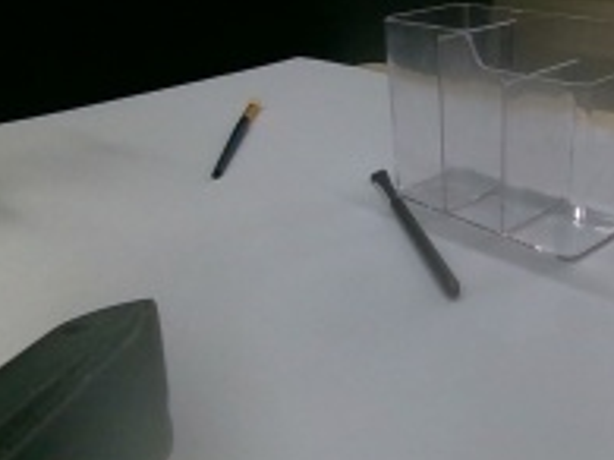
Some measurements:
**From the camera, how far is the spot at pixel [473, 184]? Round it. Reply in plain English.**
About 35 cm.

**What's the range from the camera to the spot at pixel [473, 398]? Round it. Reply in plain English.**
24 cm, roughly.

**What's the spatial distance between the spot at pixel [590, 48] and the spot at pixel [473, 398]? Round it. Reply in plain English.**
roughly 19 cm

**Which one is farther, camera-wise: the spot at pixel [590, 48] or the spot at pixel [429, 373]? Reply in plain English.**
The farther one is the spot at pixel [590, 48].

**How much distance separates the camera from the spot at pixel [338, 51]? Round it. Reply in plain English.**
Around 117 cm.

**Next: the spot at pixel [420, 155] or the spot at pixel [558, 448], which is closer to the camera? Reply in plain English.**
Looks like the spot at pixel [558, 448].

